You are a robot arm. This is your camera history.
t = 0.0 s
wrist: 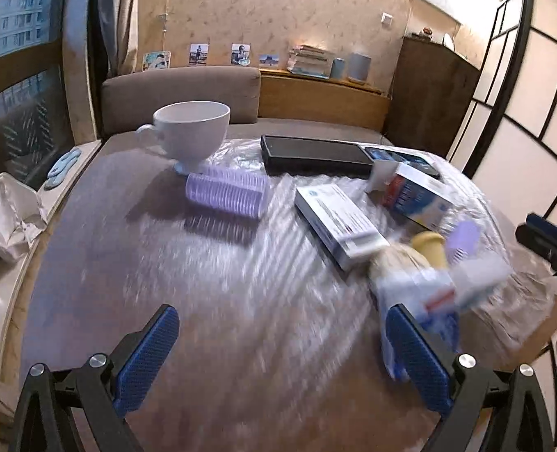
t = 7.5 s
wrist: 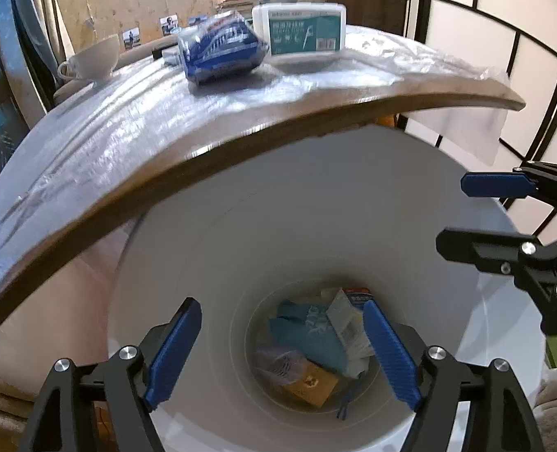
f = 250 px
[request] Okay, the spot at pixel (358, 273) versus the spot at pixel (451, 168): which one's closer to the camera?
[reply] The spot at pixel (451, 168).
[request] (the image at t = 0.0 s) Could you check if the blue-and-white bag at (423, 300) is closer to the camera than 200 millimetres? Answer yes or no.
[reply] Yes.
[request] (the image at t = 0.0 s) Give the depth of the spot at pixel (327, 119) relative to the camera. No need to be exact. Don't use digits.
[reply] One thousand six hundred thirty-one millimetres.
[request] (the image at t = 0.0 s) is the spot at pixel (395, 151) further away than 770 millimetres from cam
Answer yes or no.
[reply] No.
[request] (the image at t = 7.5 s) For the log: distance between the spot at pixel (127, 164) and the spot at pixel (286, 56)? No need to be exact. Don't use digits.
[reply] One hundred sixty-seven millimetres.
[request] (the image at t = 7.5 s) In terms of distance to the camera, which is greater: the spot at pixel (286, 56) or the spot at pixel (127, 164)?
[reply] The spot at pixel (286, 56).
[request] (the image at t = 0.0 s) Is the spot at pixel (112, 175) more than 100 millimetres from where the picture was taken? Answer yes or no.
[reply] Yes.
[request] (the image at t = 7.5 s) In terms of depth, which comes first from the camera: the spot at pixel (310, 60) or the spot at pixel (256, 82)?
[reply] The spot at pixel (256, 82).
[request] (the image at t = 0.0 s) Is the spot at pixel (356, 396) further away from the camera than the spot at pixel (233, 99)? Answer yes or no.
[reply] No.
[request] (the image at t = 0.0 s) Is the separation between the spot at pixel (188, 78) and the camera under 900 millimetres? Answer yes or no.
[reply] No.
